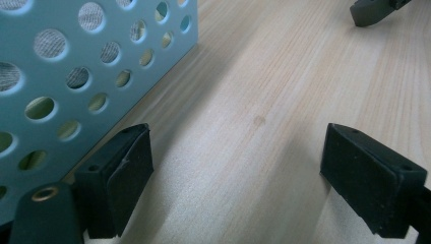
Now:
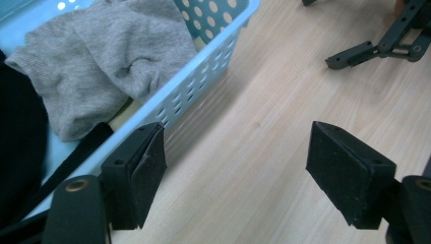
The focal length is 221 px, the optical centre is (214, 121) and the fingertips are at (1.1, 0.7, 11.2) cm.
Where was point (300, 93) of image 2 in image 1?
[322, 63]
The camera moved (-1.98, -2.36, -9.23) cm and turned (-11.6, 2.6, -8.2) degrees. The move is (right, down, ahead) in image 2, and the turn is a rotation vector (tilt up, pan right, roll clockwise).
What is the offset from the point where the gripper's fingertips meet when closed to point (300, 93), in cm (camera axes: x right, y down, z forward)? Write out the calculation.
Same point in image 1: (322, 63)
Lens distortion: small
Corrected for the turn = (322, 63) rotated by (11.6, -2.6, 8.2) degrees = (328, 31)
Parallax in y = 31 - 93 = -62 px
Pixels from centre = 31 - 121 = -90 px
Depth = (focal length * move down - pixels from centre * move ahead) / parallax = (221 * (-2.36) - (-90) * (-9.23)) / (-62) = (-521.56 - 830.7) / (-62) = -1352.26 / (-62) = 21.8 cm
Right of the camera = (x - centre x) * depth / focal length = (300 - 214) * 21.8 / 221 = 8.5 cm
Down from the camera = (y - centre y) * depth / focal length = (93 - 121) * 21.8 / 221 = -2.8 cm
Offset = (right, down, depth) - fingertips = (8.5, -2.8, 21.8) - (1.1, 0.7, 11.2) = (7.4, -3.5, 10.6) cm
If I closed now, would that point be between the fingertips? no
